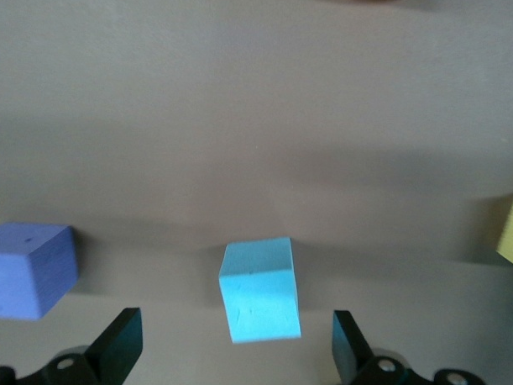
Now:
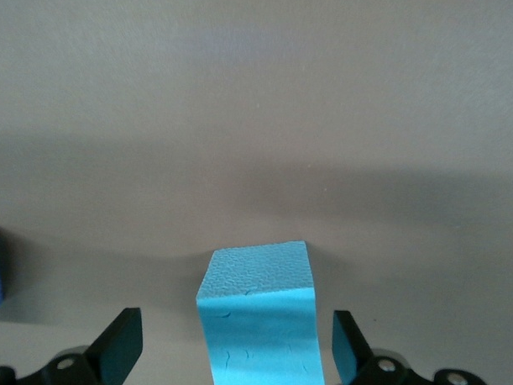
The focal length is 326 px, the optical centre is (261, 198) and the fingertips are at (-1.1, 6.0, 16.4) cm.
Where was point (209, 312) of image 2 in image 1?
[227, 285]
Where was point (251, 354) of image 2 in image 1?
[253, 311]
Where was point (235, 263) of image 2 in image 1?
[242, 253]
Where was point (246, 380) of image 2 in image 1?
[250, 328]
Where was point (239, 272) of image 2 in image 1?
[245, 259]
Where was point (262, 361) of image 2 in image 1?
[260, 316]
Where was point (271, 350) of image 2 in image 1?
[266, 308]
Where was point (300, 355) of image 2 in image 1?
[284, 311]
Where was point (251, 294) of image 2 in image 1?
[253, 273]
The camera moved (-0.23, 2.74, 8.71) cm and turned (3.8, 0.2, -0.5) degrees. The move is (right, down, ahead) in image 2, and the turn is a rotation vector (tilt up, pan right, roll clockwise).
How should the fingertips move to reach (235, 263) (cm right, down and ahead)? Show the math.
In image 1: (242, 253)
Lens distortion: small
With the camera's turn undone = (242, 253) rotated by (-3.8, -0.2, 0.5) degrees = (240, 275)
Disparity in y = 275 - 263 = 12 px
Pixels from centre = 275 - 198 = 77 px
Depth = (focal length * move down - pixels from centre * move ahead) / disparity = (326 * 2.74 - 77 * 8.71) / 12 = (893.24 - 670.67) / 12 = 222.57 / 12 = 18.5 cm
Right of the camera = (x - centre x) * depth / focal length = (235 - 261) * 18.5 / 326 = -1.5 cm
Down from the camera = (y - centre y) * depth / focal length = (263 - 198) * 18.5 / 326 = 3.7 cm
Offset = (right, down, depth) - fingertips = (-1.5, 3.7, 18.5) - (-1.1, 6.0, 16.4) = (-0.4, -2.3, 2.1) cm
Between the fingers? no
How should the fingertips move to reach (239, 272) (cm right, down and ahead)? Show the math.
In image 1: (245, 259)
Lens distortion: small, but there's too little parallax to triangulate reliably
Depth ≈ 17.6 cm
Right of the camera = (x - centre x) * depth / focal length = (239 - 261) * 17.6 / 326 = -1.2 cm
Down from the camera = (y - centre y) * depth / focal length = (272 - 198) * 17.6 / 326 = 4.0 cm
Offset = (right, down, depth) - fingertips = (-1.2, 4.0, 17.6) - (-1.1, 6.0, 16.4) = (-0.1, -2.0, 1.2) cm
Between the fingers? no
